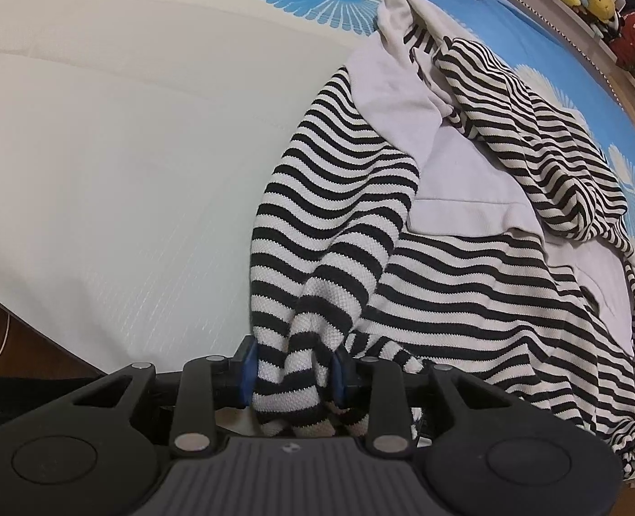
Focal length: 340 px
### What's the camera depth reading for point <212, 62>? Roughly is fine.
10in

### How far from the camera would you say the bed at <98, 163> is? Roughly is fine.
8in

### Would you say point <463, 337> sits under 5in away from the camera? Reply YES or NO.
NO

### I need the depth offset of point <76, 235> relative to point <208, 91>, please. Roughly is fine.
-3in

